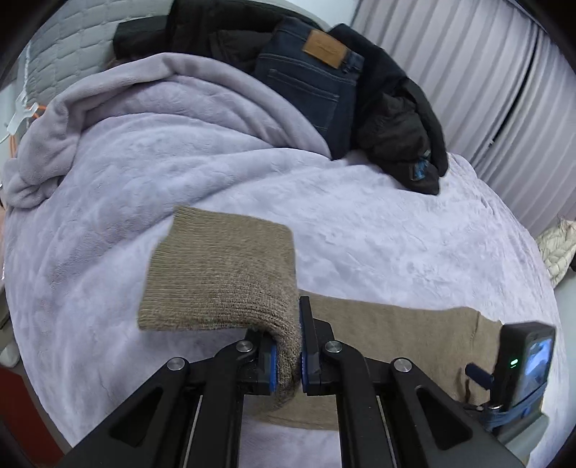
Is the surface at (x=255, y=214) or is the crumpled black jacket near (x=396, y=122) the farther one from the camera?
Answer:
The crumpled black jacket near (x=396, y=122).
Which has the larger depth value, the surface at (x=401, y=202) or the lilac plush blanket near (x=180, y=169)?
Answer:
The surface at (x=401, y=202).
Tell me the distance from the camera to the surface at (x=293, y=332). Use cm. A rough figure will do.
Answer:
9 cm.
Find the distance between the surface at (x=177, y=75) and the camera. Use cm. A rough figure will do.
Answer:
24 cm.
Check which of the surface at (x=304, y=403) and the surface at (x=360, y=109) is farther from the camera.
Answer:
The surface at (x=360, y=109).
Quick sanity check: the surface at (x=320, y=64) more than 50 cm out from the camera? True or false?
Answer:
False.
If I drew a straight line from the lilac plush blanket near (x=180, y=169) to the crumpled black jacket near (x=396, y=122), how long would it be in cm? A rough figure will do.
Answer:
42 cm.
